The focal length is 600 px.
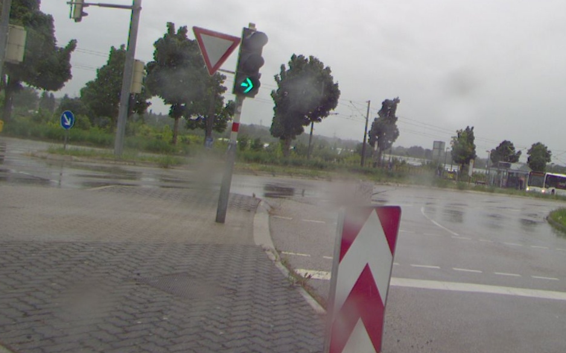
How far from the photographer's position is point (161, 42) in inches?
1742

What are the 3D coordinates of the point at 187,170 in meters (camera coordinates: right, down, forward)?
(-3.38, -0.22, 22.93)

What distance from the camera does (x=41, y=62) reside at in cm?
4066

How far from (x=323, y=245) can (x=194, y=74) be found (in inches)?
1441

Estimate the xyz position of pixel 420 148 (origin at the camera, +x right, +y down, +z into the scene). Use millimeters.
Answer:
(636, -125, 2705)

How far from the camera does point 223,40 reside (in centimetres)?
1037

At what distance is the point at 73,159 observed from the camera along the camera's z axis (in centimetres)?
2048

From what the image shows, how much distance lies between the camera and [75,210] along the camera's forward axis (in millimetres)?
10269

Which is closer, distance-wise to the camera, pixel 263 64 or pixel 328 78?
pixel 263 64

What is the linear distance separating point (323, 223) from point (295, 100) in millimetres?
38613

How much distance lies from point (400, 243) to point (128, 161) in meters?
12.8

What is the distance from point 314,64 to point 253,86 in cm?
4156

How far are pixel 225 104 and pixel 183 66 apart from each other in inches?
803

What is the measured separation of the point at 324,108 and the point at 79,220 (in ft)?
143

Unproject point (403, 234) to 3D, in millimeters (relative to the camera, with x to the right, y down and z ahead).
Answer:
(2603, 1201, 12689)

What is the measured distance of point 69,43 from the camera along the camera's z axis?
41878 millimetres

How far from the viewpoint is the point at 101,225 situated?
893 centimetres

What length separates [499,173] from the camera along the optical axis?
74012 millimetres

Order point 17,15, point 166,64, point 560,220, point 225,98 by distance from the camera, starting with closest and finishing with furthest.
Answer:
point 560,220, point 17,15, point 166,64, point 225,98

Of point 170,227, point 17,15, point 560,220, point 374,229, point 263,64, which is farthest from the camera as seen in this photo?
point 17,15

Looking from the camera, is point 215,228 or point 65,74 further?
point 65,74

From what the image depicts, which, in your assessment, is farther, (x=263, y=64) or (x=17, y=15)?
(x=17, y=15)

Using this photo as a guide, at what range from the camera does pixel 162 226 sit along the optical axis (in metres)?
9.61
